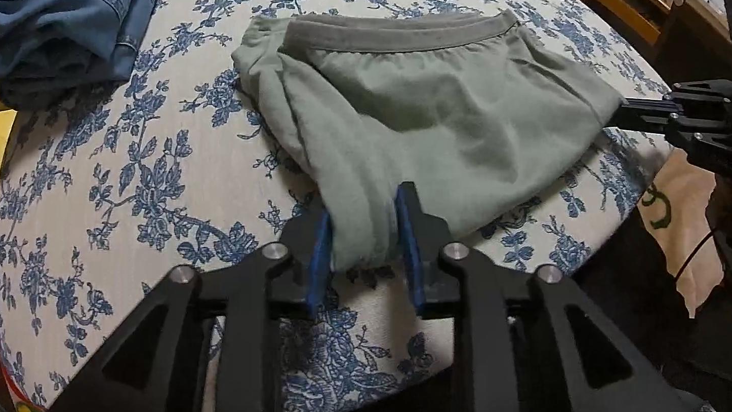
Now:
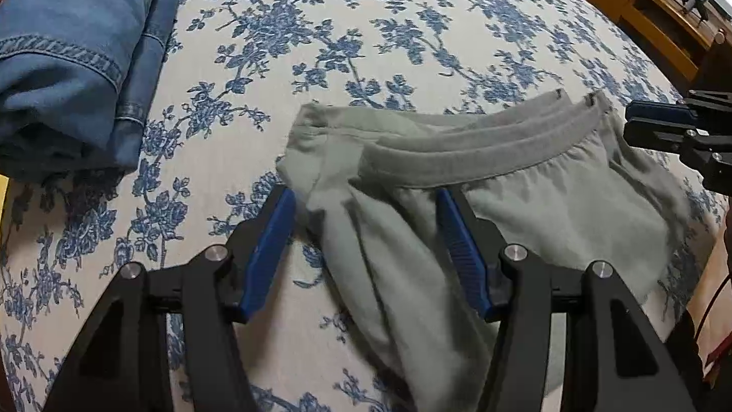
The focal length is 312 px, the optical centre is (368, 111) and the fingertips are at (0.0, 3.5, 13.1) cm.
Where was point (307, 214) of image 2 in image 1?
[248, 79]
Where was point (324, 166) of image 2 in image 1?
[265, 53]
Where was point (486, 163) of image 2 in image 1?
[383, 40]
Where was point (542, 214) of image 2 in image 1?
[437, 82]
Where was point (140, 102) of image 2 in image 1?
[134, 36]
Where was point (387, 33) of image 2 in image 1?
out of view
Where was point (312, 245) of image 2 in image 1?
[253, 110]
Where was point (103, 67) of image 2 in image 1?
[112, 0]
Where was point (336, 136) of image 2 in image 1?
[276, 35]
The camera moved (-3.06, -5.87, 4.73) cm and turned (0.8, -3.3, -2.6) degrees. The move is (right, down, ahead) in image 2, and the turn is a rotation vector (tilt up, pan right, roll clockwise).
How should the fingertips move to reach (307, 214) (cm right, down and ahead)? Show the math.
Match in image 1: (248, 79)
Lens distortion: small
Without the rotation = (248, 79) rotated by (-0.8, 3.3, 2.6) degrees = (270, 79)
Parallax in y = 79 - 214 = -135 px
Pixels from centre = 79 - 111 = -32 px
Depth = (focal length * move down - pixels from centre * move ahead) / parallax = (312 * (-5.87) - (-32) * 4.73) / (-135) = (-1831.44 - (-151.36)) / (-135) = -1680.08 / (-135) = 12.4 cm
Right of the camera: about -2.6 cm
Down from the camera: about 4.3 cm
From the fingertips = (right, down, depth) - fingertips = (-2.6, 4.3, 12.4) - (0.0, 3.5, 13.1) = (-2.6, 0.8, -0.7) cm
Would the fingertips close on that exact spot? maybe
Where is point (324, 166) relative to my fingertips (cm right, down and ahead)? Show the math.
Match in image 1: (265, 53)
Lens distortion: small
Without the rotation = (265, 53) rotated by (-0.8, 3.3, 2.6) degrees = (287, 54)
Parallax in y = 54 - 166 = -112 px
Pixels from centre = 54 - 111 = -57 px
Depth = (focal length * move down - pixels from centre * move ahead) / parallax = (312 * (-5.87) - (-57) * 4.73) / (-112) = (-1831.44 - (-269.61)) / (-112) = -1561.83 / (-112) = 13.9 cm
Right of the camera = (x - centre x) * depth / focal length = (324 - 368) * 13.9 / 312 = -2.0 cm
Down from the camera = (y - centre y) * depth / focal length = (166 - 111) * 13.9 / 312 = 2.5 cm
From the fingertips = (right, down, depth) - fingertips = (-2.0, 2.5, 13.9) - (0.0, 3.5, 13.1) = (-2.0, -1.0, 0.8) cm
Would the fingertips close on that exact spot? maybe
